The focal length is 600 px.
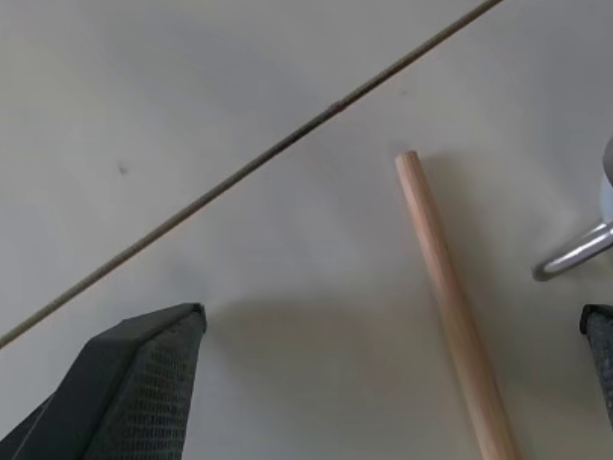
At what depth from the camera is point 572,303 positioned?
106mm

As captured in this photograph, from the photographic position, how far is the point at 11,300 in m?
0.117

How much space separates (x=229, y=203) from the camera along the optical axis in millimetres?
119

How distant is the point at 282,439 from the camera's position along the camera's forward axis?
10.4 cm

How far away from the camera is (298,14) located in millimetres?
129

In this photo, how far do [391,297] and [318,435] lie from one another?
0.028 m

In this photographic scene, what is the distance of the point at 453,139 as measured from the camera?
118mm

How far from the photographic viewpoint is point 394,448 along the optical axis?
0.333 feet

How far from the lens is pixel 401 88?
0.402 ft

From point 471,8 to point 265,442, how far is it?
9.6 centimetres

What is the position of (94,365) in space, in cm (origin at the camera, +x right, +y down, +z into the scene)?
(-2.5, 1.6, 7.2)

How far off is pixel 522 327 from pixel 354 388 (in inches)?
1.28

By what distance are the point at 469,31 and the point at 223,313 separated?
0.076 meters

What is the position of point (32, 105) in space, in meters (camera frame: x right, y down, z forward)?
(-0.056, -0.026, 0.129)

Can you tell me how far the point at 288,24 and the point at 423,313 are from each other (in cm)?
6.6

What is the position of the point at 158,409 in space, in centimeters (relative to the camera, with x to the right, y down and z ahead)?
(-2.0, 2.4, 7.8)

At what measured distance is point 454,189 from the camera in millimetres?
115
